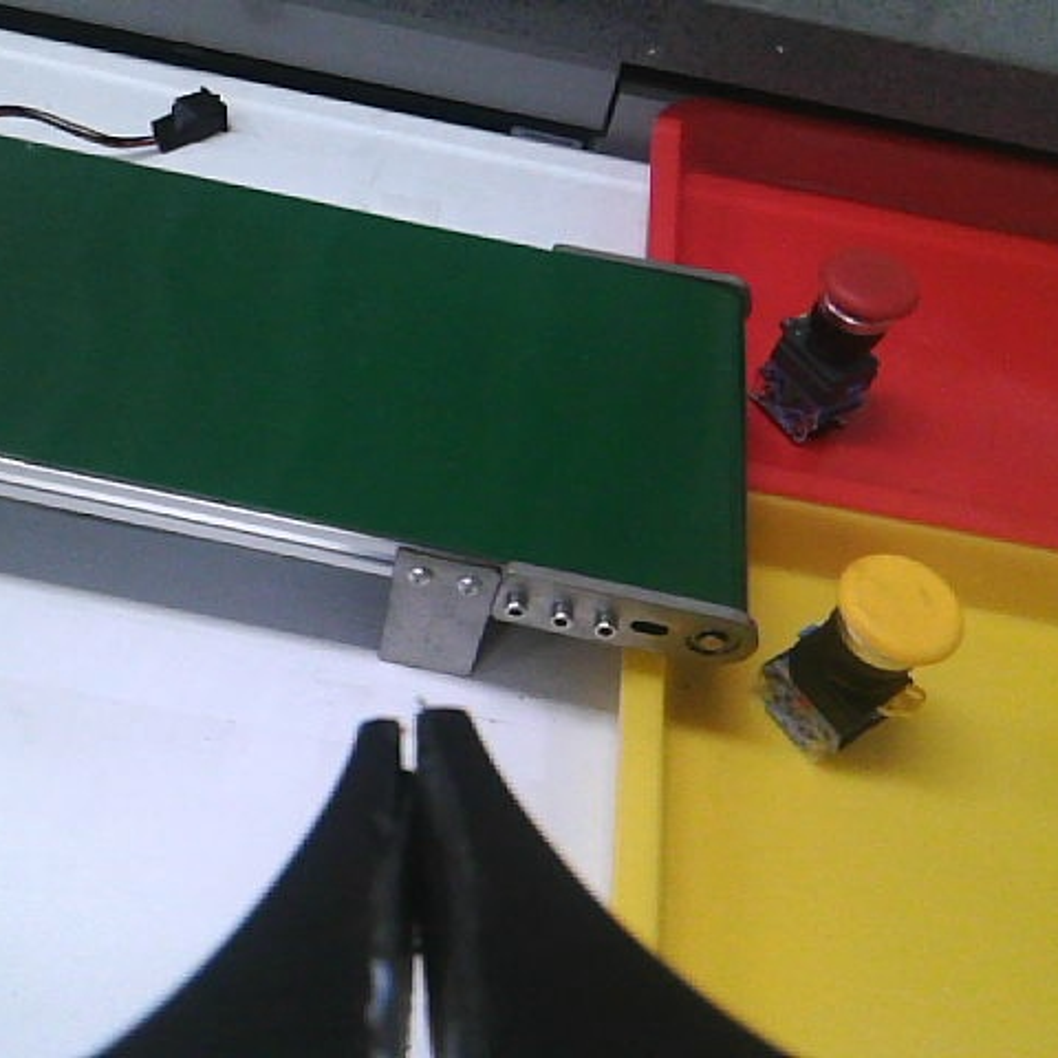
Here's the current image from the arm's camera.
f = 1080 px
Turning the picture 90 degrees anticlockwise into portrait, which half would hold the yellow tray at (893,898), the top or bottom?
top

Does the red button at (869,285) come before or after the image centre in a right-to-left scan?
before

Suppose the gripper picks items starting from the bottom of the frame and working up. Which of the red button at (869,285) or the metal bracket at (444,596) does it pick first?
the metal bracket

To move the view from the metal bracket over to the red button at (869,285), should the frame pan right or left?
right

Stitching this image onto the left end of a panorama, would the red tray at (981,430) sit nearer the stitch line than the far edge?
yes

